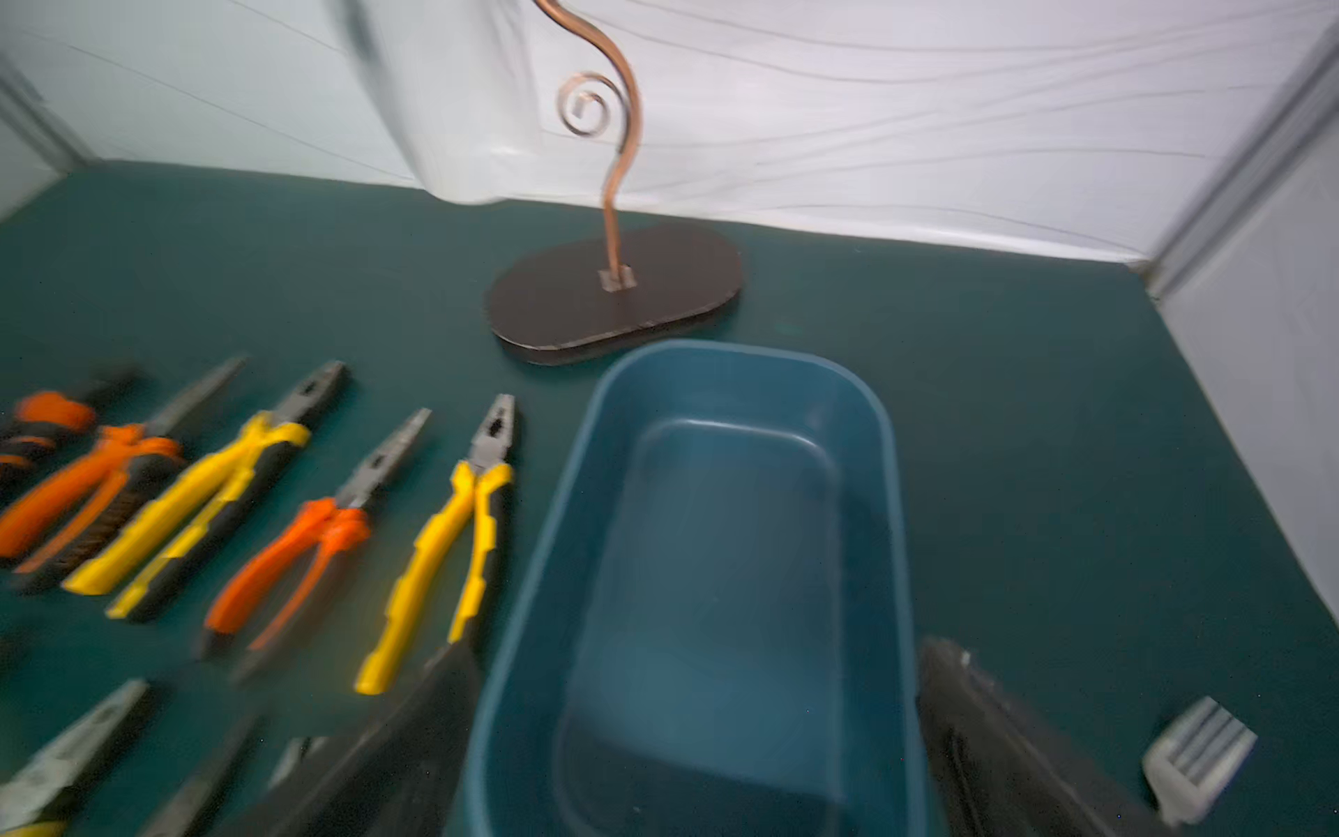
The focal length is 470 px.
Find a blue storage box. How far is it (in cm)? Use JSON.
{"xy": [724, 348], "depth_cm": 30.5}
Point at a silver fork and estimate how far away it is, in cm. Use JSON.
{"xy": [1198, 754], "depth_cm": 22.7}
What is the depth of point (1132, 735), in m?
0.23
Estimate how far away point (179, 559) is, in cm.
27.5
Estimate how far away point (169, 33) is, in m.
0.52
